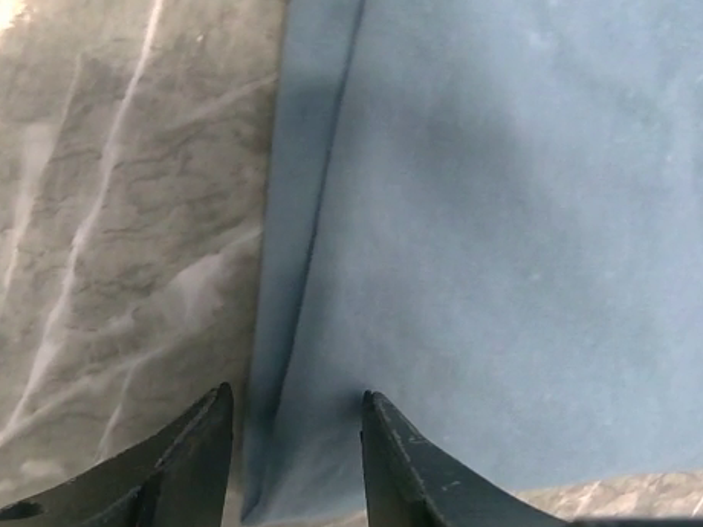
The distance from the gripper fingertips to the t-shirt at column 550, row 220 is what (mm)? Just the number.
85
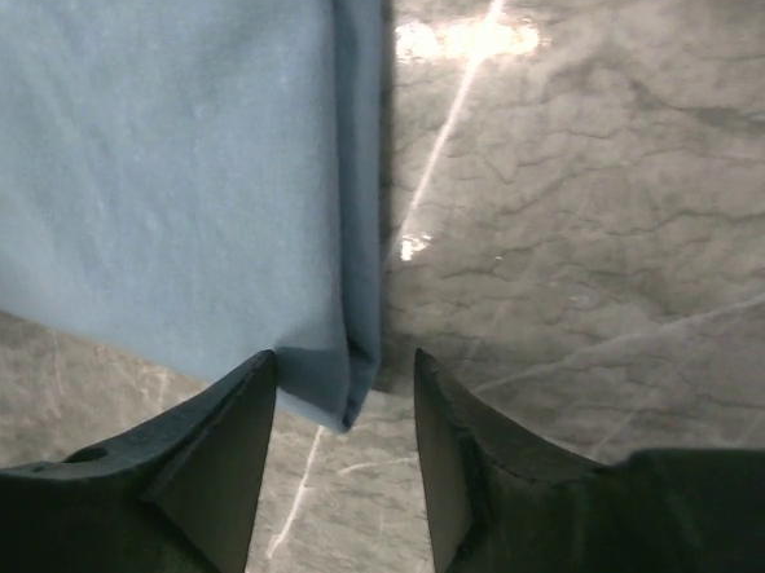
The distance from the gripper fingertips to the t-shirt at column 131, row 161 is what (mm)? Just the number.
95
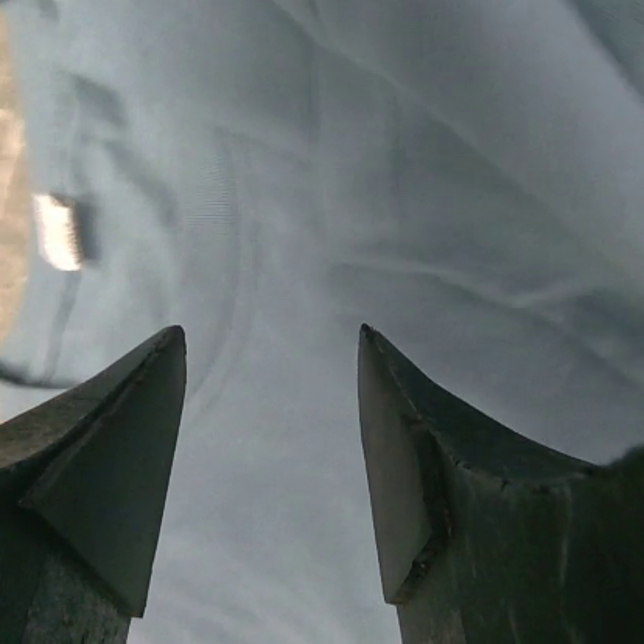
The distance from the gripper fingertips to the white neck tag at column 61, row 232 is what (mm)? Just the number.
109
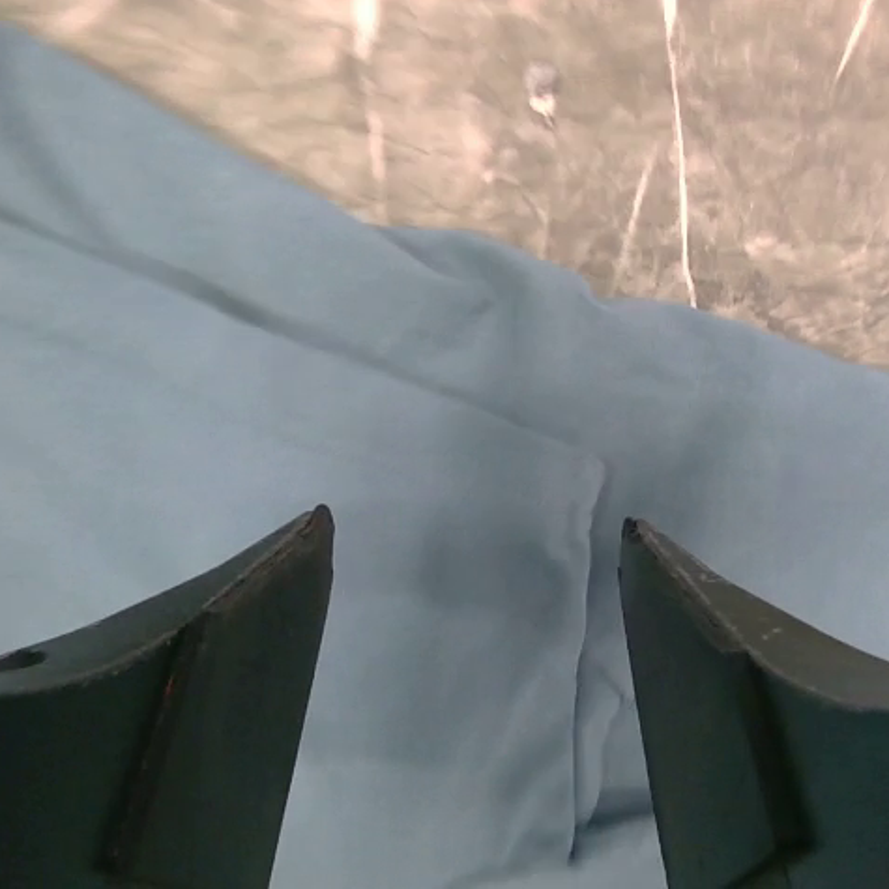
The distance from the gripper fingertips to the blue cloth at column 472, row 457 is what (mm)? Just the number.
79
